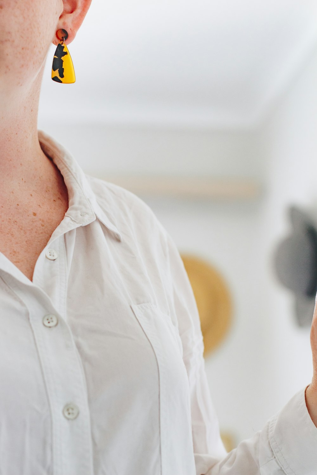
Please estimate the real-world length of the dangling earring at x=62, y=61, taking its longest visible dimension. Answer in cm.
About 4.5 centimetres

